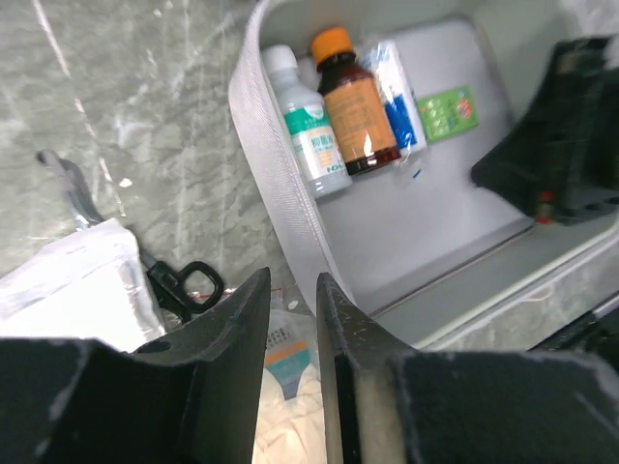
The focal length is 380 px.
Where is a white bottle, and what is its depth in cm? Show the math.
Location: (302, 105)
Edge pixels: (280, 45), (332, 191)
Apparent size = sqrt((332 - 280)^2 + (191 - 45)^2) = 155 px
Real size ≈ 9.9 cm
Depth = focal length * real size / apparent size = 380 * 9.9 / 155 = 24.3 cm
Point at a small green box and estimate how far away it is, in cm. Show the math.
Location: (448, 111)
Edge pixels: (442, 92), (454, 134)
Apparent size = sqrt((454 - 442)^2 + (134 - 92)^2) = 44 px
Real size ≈ 3.6 cm
Depth = focal length * real size / apparent size = 380 * 3.6 / 44 = 31.1 cm
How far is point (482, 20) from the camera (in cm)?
33.3
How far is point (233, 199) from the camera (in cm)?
27.1
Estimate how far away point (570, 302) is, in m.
0.371
